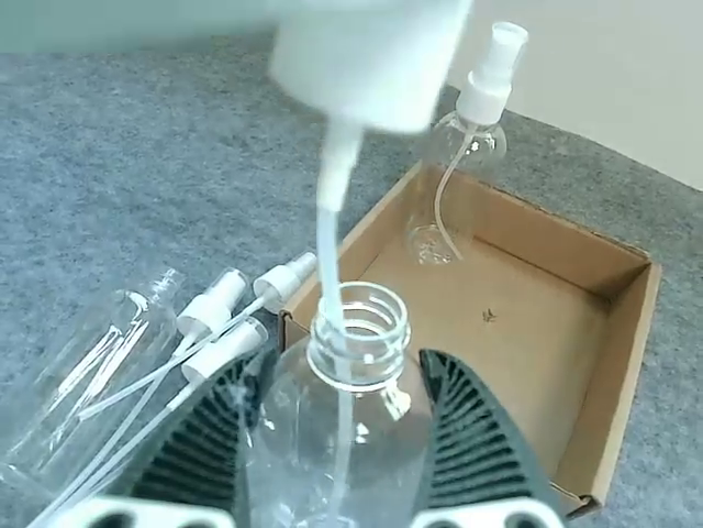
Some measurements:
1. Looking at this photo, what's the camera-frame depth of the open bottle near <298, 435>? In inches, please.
4.5
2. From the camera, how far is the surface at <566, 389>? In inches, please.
10.4
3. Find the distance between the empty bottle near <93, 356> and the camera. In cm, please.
24.6
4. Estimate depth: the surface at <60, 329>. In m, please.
0.254
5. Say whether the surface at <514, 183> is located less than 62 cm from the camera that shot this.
Yes
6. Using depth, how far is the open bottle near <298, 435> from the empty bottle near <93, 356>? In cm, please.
17.9
